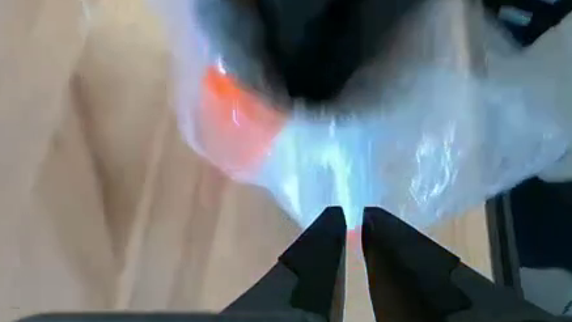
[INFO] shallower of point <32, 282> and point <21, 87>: Point <32, 282>.
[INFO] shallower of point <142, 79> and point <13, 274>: Point <13, 274>.
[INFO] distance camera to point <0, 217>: 18.7 centimeters.
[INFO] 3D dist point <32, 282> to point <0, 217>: 3.1 centimeters.
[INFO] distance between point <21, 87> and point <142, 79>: 5.4 centimeters.
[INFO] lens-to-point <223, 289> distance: 20.0 centimeters.
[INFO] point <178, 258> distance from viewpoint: 20.0 centimeters.
